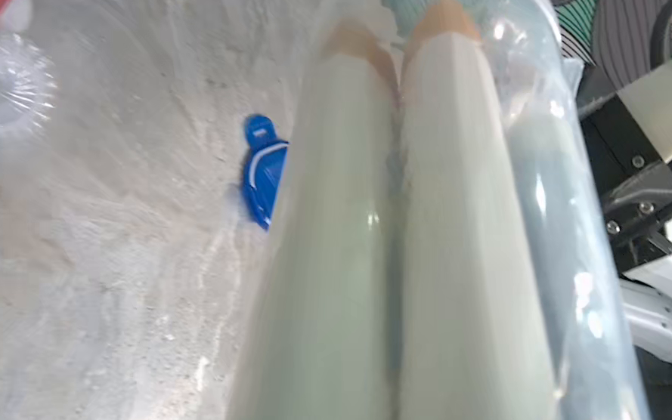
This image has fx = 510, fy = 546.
[INFO] depth reading for the surface at 22,123 (centimetres): 36.0
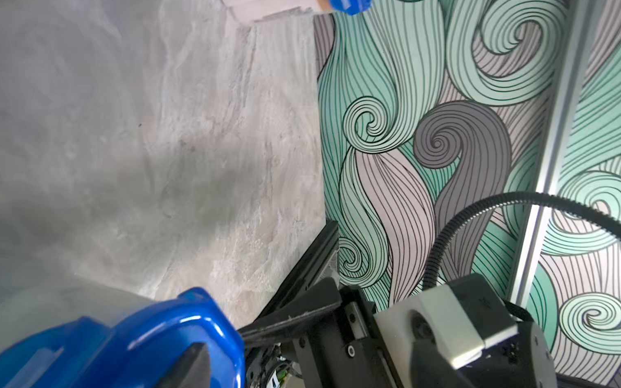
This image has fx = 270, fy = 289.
[INFO] depth reading for the surface at 164,99 (centimetres): 23.9
